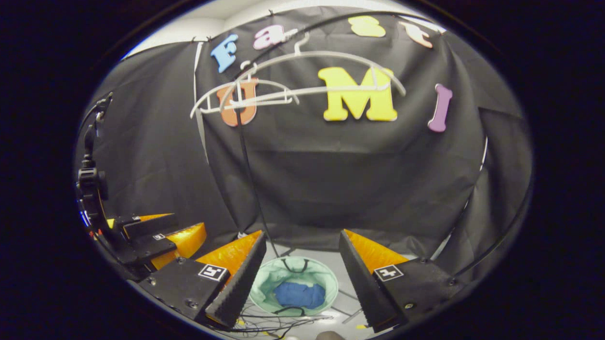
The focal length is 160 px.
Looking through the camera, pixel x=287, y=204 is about 79.0 cm away.
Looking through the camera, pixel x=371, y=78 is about 47.0 cm away.
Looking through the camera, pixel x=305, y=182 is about 71.8 cm away.
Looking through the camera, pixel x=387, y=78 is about 44.1 cm away.
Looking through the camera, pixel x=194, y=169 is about 71.8 cm away.
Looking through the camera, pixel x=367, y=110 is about 52.7 cm away.
